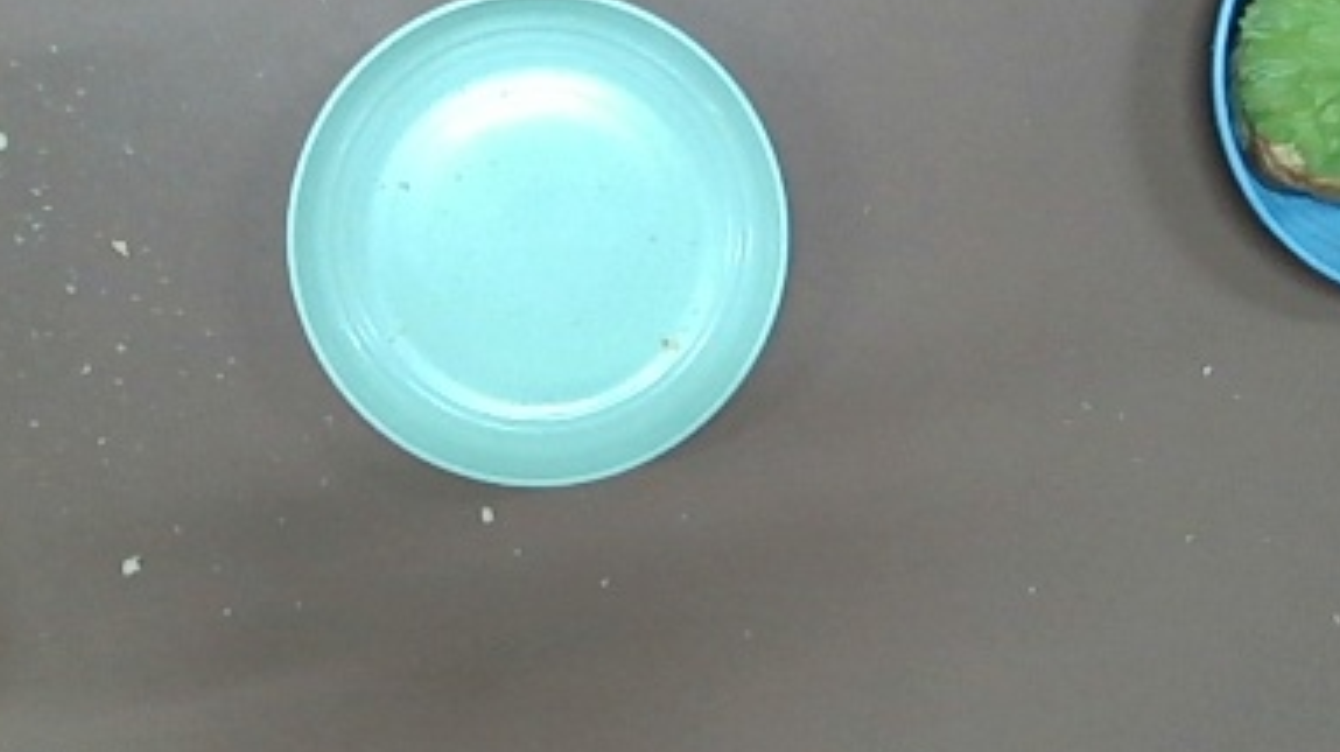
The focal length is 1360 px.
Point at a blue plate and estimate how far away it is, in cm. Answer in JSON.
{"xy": [537, 215], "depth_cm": 55.5}
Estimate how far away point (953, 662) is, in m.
0.586
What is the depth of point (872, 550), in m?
0.580
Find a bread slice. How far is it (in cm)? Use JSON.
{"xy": [1278, 162], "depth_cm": 54.3}
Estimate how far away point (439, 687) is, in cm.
58.0
